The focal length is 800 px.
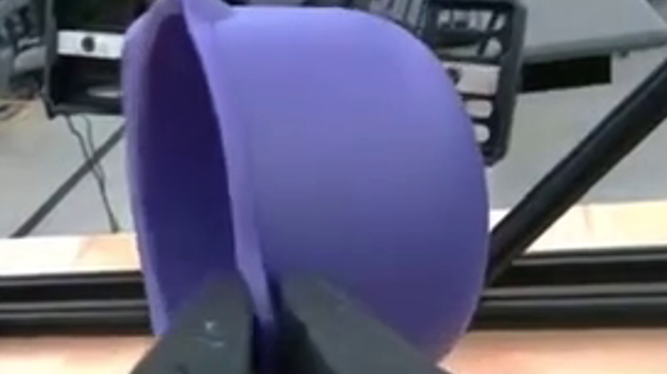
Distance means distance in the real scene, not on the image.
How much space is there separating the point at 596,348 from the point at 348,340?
0.508 meters

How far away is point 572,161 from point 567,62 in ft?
1.454

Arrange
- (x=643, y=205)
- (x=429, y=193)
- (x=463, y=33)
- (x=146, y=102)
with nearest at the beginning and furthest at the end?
(x=429, y=193) → (x=146, y=102) → (x=463, y=33) → (x=643, y=205)

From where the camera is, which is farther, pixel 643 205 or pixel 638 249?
pixel 643 205

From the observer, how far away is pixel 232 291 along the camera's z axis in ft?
0.315

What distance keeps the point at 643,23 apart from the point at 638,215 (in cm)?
34.1

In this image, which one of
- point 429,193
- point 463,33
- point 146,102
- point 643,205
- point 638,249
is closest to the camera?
point 429,193

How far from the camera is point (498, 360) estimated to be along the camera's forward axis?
552 mm

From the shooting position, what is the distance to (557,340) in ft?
1.851

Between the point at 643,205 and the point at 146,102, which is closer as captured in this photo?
the point at 146,102

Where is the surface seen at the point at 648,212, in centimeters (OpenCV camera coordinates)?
(25.0, 2.0, 69.5)

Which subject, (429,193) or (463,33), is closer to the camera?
(429,193)

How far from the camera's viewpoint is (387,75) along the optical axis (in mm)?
125

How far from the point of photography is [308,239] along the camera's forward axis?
0.354 feet

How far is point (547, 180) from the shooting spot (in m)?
0.540

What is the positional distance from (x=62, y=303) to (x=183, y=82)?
0.564m

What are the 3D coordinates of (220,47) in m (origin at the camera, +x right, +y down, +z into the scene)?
(-0.017, -0.021, 0.116)

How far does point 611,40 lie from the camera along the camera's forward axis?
92.3 cm

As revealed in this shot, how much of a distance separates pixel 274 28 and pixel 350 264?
3.9cm

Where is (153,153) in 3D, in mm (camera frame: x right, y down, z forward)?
(-35, -7, 152)

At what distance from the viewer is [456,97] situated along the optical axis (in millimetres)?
130

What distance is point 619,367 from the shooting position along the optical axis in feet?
1.752
